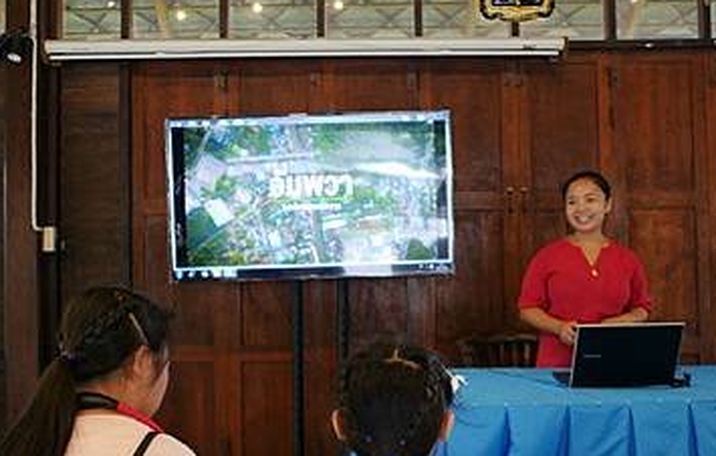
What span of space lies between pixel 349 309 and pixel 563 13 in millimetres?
1970

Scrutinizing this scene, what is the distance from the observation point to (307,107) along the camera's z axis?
401cm

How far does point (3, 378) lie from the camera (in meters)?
3.93

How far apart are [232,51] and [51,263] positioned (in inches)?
57.4

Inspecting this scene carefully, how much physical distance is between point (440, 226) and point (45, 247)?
6.64 feet

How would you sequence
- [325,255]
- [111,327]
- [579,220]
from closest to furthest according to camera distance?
[111,327] < [579,220] < [325,255]

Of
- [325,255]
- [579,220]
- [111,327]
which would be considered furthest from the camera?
[325,255]

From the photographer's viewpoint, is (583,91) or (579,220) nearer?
(579,220)

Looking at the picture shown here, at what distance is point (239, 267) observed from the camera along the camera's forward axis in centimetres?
357

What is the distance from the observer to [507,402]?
200 cm

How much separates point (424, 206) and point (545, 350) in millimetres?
989

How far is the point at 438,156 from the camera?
3.63m

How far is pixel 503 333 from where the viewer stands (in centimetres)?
386

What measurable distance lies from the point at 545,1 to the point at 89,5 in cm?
238

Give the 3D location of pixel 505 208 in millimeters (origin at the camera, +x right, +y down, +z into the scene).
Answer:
(770, -97, 3973)

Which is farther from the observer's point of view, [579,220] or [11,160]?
[11,160]

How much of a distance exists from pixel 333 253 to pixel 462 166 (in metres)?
0.89

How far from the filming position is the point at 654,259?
3.99 m

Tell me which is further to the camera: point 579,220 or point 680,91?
point 680,91

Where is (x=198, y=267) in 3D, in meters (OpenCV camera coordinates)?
(-0.77, 0.19, 3.58)

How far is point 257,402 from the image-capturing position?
12.8 ft

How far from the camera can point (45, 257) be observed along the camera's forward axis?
3.87 metres

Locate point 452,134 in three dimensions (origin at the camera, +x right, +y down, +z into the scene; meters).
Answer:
(0.49, -0.49, 3.98)
